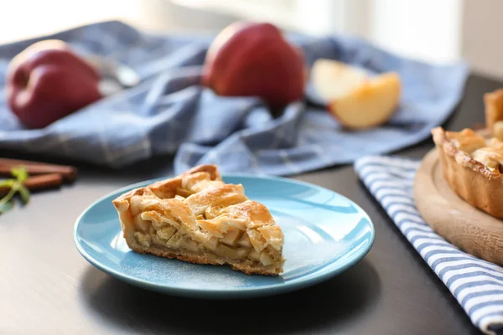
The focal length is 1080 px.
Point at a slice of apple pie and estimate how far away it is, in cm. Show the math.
Location: (201, 224)
Edges: (112, 202), (282, 244)
Apparent span = √((282 - 112)² + (244 - 202)²) = 175 px
Actual span ≈ 10.4 cm
Depth = focal length · actual span / apparent span = 1080 · 10.4 / 175 = 64.2 cm
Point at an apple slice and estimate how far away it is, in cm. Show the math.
Location: (368, 102)
Edges: (338, 119), (400, 85)
Apparent span = √((400 - 338)² + (119 - 85)²) = 71 px
Actual span ≈ 6.4 cm
Depth = focal length · actual span / apparent span = 1080 · 6.4 / 71 = 97.4 cm
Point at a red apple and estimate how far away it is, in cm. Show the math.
Location: (255, 64)
Edges: (208, 51), (304, 78)
Apparent span = √((304 - 208)² + (78 - 51)²) = 100 px
Actual span ≈ 9.1 cm
Depth = focal length · actual span / apparent span = 1080 · 9.1 / 100 = 98.3 cm
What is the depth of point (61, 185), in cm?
81.6
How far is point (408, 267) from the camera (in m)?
0.660
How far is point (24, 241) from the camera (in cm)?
70.0
